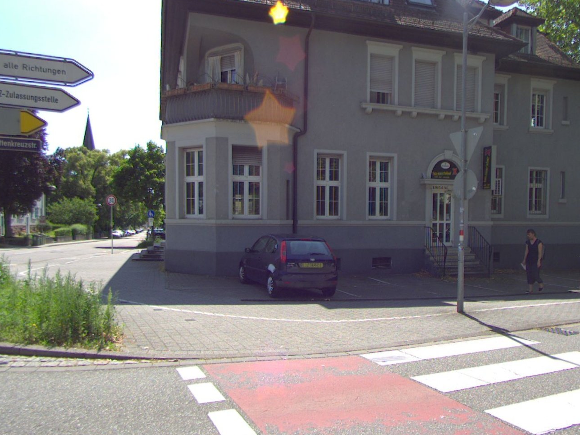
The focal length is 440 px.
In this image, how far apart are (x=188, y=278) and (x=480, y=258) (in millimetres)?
11468

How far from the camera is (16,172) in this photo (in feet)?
132

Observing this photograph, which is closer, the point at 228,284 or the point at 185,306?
the point at 185,306

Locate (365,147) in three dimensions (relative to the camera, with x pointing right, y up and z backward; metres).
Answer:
(2.68, 2.39, -15.88)

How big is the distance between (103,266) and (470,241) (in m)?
13.5

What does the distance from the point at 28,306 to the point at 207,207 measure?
7.67 meters

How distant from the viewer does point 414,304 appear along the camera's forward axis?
30.9 ft

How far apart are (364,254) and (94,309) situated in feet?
36.9

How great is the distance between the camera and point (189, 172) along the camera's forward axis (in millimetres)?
16845

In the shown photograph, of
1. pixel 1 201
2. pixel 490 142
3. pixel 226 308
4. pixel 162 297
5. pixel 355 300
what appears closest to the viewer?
pixel 226 308

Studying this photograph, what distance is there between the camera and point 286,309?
8.43 metres

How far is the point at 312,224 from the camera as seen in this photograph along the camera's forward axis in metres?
15.3

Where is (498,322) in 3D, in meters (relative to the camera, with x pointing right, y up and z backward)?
(3.59, -1.73, -7.62)

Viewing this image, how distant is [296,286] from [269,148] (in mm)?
4594

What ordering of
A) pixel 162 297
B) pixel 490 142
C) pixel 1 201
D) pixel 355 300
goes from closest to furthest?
pixel 162 297 < pixel 355 300 < pixel 490 142 < pixel 1 201

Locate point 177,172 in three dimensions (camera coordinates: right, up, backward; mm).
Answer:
(-3650, 1395, -14434)

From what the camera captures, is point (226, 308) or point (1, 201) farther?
point (1, 201)

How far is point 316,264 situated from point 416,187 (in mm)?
7767

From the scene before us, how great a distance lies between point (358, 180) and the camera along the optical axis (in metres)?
15.8

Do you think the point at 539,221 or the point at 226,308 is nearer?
the point at 226,308

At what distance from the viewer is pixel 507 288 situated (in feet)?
41.1

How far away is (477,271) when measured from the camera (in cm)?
1601

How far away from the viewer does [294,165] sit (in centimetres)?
1514
